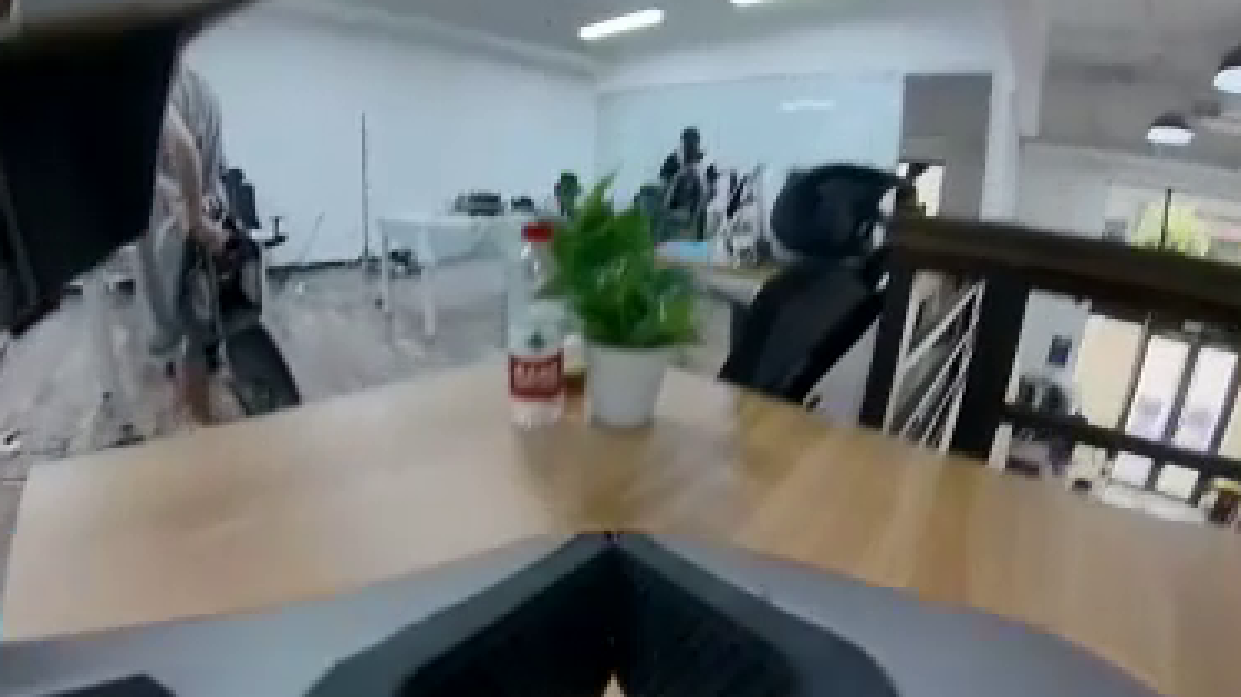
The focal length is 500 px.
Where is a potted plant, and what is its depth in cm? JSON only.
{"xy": [635, 310], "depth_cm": 57.0}
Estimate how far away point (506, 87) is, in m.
6.366
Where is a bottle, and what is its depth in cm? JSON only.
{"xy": [529, 316], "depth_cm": 54.0}
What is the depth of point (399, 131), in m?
5.659
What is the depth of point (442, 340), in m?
3.374
